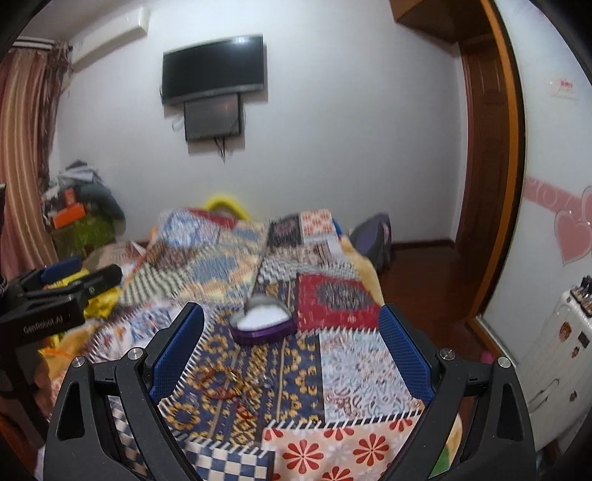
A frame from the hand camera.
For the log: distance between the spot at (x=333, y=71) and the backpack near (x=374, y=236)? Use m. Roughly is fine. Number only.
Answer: 1.21
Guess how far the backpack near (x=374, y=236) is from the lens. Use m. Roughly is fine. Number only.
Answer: 1.48
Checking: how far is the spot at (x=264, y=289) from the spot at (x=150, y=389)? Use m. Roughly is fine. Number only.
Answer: 0.41
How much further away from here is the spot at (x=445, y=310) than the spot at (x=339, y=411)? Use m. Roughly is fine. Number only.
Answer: 0.95
